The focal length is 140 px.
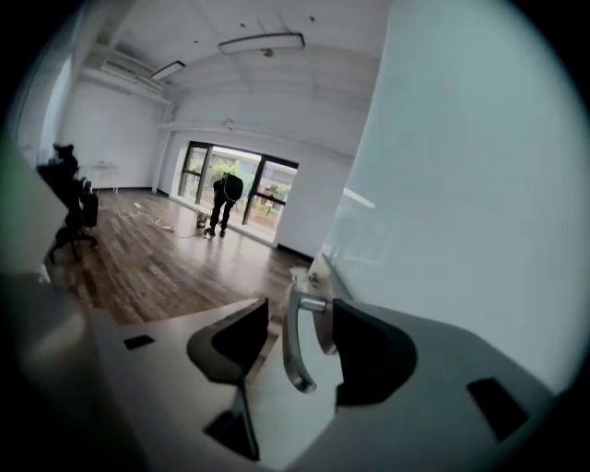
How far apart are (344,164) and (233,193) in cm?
206.0

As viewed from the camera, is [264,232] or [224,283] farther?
[264,232]

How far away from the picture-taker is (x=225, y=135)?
279.1 centimetres

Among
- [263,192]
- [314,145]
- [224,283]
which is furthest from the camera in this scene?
[263,192]

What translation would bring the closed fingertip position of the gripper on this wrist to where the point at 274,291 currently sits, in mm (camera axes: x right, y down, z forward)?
(-256, 697, 1552)

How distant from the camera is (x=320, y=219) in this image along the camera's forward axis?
272.3cm

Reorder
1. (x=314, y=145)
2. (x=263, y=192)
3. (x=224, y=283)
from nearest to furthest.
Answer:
(x=224, y=283), (x=314, y=145), (x=263, y=192)

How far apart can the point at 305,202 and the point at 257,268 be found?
1.549 m

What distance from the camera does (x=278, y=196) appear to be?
3.036 meters

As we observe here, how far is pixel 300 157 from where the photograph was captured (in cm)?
255.5

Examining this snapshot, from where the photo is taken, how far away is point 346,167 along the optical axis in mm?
2396

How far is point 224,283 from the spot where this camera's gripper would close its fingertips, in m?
1.665

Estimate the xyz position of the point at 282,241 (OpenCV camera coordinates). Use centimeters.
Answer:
(-27.3, 19.2, 298.7)

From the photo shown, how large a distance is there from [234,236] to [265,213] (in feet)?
2.942

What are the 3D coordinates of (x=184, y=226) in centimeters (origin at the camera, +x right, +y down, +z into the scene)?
(-210.5, -11.2, 224.8)

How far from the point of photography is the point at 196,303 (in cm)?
104.8

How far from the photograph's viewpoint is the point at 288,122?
2286 mm

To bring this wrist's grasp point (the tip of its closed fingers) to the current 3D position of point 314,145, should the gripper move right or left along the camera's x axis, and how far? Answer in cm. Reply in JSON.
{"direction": "right", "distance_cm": 34.6}

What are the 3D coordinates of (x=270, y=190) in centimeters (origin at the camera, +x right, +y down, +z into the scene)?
(-55.6, -94.9, 304.6)

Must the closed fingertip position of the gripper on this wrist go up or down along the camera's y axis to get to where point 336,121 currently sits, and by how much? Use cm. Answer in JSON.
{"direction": "up", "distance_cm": 209.0}

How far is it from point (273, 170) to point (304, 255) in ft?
6.612

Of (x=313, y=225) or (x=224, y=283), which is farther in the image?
(x=313, y=225)

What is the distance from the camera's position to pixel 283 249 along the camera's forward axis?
3.002m

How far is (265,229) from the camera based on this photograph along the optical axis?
3.296 m

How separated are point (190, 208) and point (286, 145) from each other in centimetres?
295.4

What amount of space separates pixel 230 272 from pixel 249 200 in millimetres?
1994

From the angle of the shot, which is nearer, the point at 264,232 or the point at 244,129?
the point at 244,129
